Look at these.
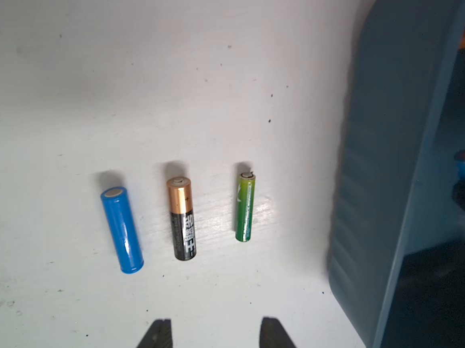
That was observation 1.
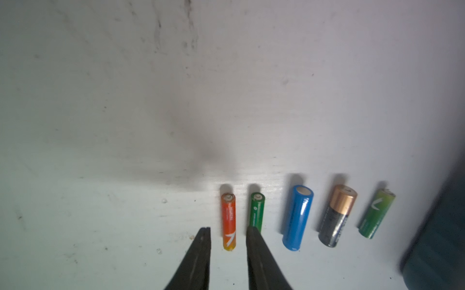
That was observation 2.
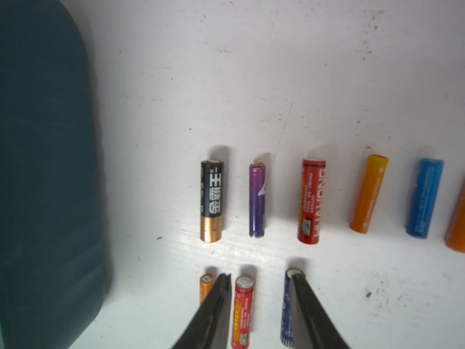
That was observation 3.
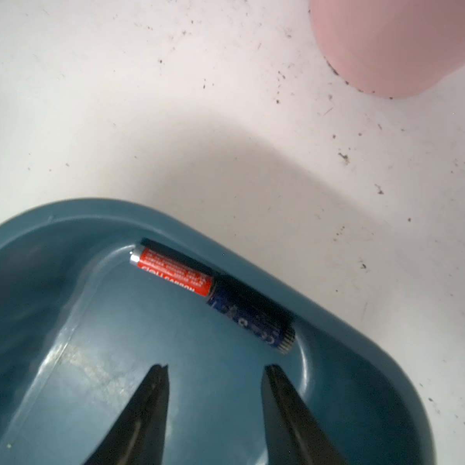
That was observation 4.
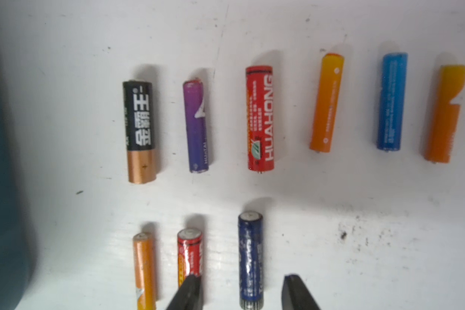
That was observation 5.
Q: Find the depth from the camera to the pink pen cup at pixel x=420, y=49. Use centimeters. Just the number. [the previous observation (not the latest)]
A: 10.6
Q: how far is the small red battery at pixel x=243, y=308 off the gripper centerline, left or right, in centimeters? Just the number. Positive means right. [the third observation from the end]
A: -0.9
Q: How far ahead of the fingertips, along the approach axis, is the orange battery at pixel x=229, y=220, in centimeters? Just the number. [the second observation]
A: 1.6
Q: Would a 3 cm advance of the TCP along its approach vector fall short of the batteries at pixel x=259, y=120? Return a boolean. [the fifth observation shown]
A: true
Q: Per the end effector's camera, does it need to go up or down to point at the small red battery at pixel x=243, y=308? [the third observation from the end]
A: down
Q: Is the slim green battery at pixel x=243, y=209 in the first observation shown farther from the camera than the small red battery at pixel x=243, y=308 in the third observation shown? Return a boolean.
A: true
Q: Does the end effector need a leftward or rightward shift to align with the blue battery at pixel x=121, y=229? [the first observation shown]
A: left
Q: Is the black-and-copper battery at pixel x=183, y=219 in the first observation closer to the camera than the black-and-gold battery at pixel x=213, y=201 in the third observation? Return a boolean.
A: false
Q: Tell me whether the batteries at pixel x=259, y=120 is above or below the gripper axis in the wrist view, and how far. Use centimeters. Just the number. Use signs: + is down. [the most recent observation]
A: -4.5
